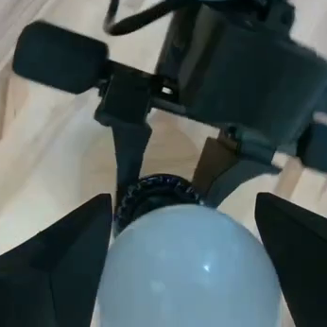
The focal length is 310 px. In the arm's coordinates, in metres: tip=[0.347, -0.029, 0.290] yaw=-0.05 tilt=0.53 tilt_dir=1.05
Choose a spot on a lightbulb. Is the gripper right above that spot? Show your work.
Lightbulb: at (190, 266)
Spot straight below the gripper: (154, 202)
Offset right in the image: about -0.009 m, ignoring height (the point only appears right of the landing spot because of the viewpoint)
Offset up in the image: about -0.013 m
Image right, in the arm's axes = (cos(yaw), sin(yaw)) = (cos(-0.05), sin(-0.05)) = (0.999, -0.050)
Image up, in the arm's axes = (-sin(yaw), cos(yaw)) = (0.050, 0.999)
Move = offset right * image right + offset up * image up = -0.009 * (0.999, -0.050) + (-0.013) * (0.050, 0.999) = (-0.010, -0.013) m
Target = tip + move = (0.347, -0.029) + (-0.010, -0.013) = (0.337, -0.042) m
Length of the move = sqrt((-0.010)^2 + (-0.013)^2) = 0.016 m
Lined up (within 0.02 m)? 0.016 < 0.02, so yes
